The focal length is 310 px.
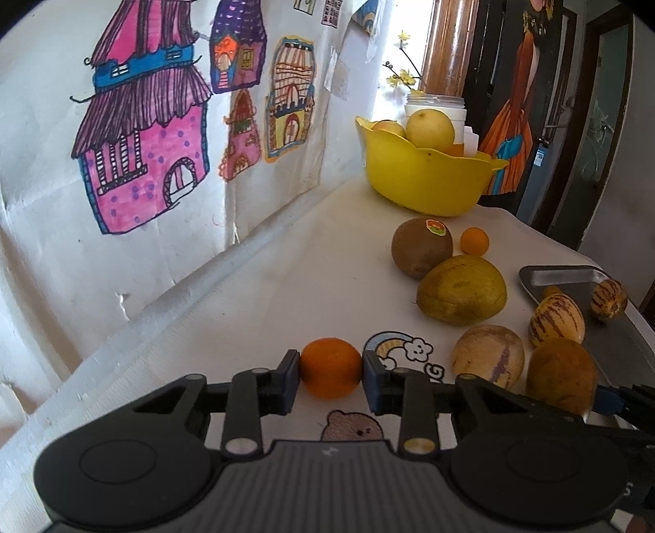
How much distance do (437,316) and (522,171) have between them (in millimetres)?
1239

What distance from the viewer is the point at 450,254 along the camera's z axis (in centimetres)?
24.3

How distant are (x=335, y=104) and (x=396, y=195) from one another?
0.138 meters

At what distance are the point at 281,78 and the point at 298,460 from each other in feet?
0.756

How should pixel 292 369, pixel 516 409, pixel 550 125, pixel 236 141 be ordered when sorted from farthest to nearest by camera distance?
pixel 550 125 → pixel 236 141 → pixel 292 369 → pixel 516 409

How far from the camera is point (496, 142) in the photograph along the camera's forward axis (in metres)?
0.757

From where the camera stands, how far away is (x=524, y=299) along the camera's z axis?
0.867ft

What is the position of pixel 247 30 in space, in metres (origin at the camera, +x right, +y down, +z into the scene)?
(-0.049, -0.148, 0.126)

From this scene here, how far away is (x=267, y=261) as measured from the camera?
245 mm

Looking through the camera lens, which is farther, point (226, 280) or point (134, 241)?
point (226, 280)

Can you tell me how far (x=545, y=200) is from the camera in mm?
1847

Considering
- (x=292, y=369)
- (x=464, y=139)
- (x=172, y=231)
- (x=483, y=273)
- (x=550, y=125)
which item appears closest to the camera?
(x=292, y=369)

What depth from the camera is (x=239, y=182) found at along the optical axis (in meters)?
0.185

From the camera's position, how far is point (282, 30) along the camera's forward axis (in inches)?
6.18

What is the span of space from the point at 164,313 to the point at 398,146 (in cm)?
29.2

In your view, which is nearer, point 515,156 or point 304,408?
point 304,408

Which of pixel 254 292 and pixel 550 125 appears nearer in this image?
pixel 254 292

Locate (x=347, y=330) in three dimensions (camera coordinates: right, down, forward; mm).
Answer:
(11, 31, 200)

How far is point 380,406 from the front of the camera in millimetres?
104

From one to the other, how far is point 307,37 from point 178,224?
18.7 cm

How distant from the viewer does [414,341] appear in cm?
20.1

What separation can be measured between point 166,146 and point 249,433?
5.16 inches

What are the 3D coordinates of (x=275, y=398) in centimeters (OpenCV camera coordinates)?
(-1.9, 4.0, 9.9)
